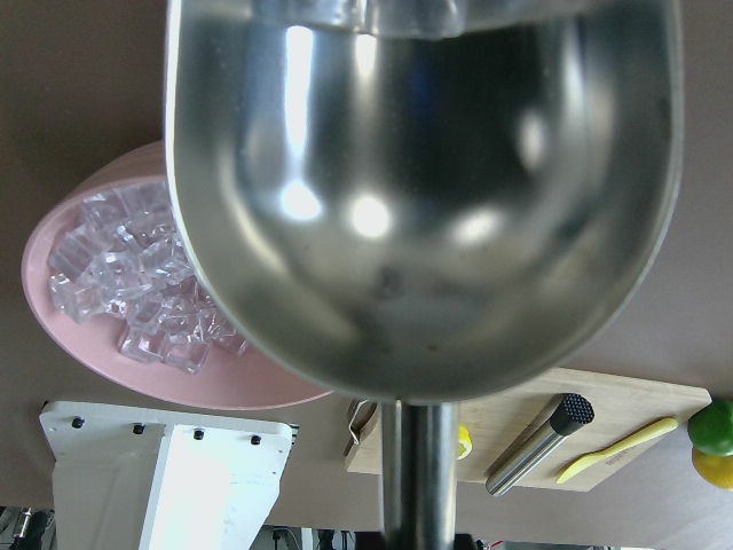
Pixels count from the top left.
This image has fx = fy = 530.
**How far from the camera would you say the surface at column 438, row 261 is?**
The surface at column 438, row 261 sits about 11.0 cm away.

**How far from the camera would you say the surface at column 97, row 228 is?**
The surface at column 97, row 228 sits about 27.8 cm away.

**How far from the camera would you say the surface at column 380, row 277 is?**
The surface at column 380, row 277 sits about 10.9 cm away.

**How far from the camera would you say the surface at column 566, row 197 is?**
The surface at column 566, row 197 sits about 11.3 cm away.

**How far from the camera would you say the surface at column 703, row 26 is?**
The surface at column 703, row 26 sits about 27.7 cm away.

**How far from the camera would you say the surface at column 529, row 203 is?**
The surface at column 529, row 203 sits about 11.2 cm away.

